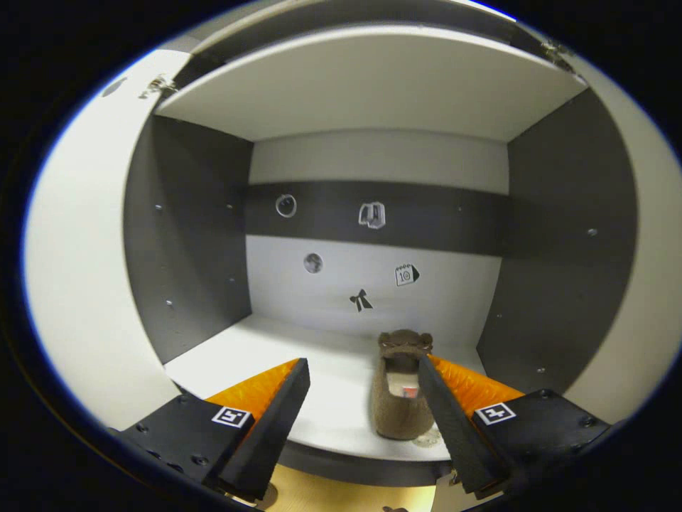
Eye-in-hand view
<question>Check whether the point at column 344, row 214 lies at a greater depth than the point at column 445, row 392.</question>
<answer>Yes.</answer>
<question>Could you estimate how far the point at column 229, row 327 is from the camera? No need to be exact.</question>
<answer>42 centimeters.</answer>
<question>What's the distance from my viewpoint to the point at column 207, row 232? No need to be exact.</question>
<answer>35 centimeters.</answer>
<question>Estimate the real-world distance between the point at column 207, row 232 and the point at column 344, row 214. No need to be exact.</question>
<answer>25 centimeters.</answer>
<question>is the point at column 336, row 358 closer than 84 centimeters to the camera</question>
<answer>Yes.</answer>
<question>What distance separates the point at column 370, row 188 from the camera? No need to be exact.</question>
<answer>37 centimeters.</answer>
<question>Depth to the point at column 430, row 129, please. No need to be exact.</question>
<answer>31 centimeters.</answer>
